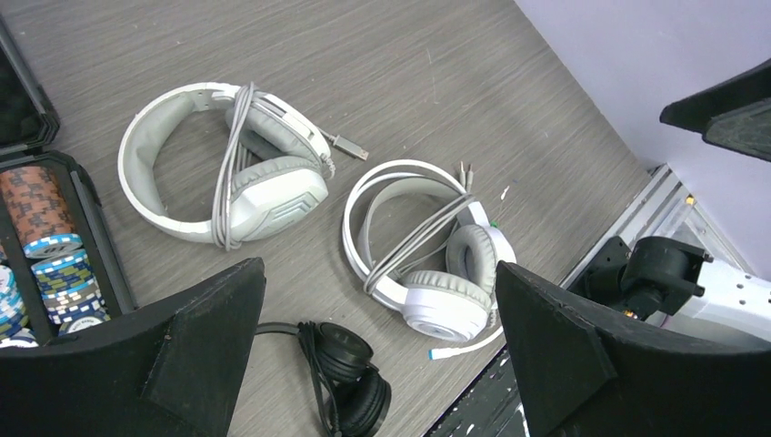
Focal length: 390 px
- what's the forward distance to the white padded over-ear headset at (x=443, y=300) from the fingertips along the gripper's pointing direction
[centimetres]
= 11.4
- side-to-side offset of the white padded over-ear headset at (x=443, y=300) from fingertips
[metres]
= 0.062 to the right
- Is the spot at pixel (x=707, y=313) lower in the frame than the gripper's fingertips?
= yes
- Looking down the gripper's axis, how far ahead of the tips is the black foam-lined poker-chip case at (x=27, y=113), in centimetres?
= 22.0
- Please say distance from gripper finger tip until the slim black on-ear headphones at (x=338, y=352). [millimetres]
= 267
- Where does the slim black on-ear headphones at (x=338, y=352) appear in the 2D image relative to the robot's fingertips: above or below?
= below
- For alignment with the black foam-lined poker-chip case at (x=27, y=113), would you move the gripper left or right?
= left
